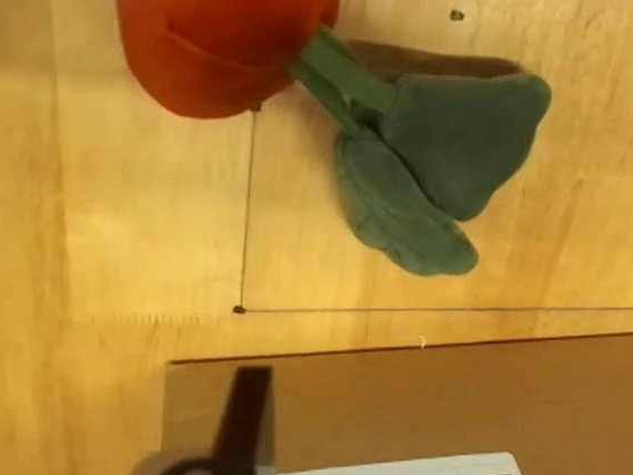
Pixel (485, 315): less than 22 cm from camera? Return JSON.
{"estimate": false}
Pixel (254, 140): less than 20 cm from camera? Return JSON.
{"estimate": false}
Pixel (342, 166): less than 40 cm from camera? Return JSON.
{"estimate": true}
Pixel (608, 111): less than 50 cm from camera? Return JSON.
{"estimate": true}
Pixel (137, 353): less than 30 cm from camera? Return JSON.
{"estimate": false}
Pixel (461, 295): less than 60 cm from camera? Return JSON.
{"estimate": true}
